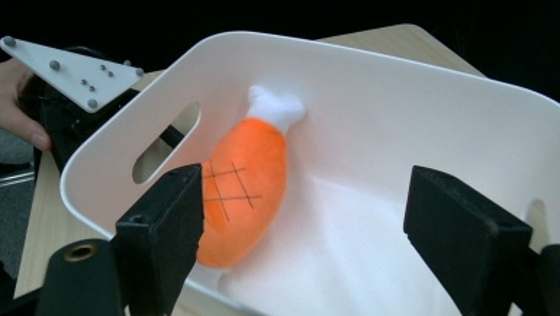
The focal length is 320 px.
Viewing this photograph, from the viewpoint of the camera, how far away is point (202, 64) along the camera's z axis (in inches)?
9.73

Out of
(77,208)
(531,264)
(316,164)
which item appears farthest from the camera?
(316,164)

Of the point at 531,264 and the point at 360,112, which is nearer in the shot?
the point at 531,264

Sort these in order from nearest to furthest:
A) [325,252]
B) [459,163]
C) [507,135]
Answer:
[507,135], [459,163], [325,252]

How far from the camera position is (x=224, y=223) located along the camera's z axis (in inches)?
9.51

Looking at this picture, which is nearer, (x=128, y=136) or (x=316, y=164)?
(x=128, y=136)

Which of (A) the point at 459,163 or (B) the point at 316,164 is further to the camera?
(B) the point at 316,164

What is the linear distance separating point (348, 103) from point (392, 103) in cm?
3.5

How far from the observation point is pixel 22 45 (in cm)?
21.8

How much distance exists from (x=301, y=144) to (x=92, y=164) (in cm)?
18.8

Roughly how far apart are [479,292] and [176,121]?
0.371 m

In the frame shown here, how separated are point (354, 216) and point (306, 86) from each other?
13.2 cm

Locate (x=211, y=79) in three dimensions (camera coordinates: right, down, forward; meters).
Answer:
(-0.057, -0.065, 0.260)

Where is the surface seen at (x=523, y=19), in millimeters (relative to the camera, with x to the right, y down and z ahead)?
(837, -478, 1099)

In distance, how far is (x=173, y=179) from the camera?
8.7 centimetres

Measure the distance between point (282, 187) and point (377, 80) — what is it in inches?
4.40

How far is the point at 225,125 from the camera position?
11.46 inches

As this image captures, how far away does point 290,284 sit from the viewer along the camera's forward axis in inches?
10.37

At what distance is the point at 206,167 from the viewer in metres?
0.264

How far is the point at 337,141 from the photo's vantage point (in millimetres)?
295

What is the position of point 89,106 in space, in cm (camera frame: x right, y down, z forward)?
(-14.6, -4.0, 23.8)

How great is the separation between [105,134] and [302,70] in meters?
0.156

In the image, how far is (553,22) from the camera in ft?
3.395
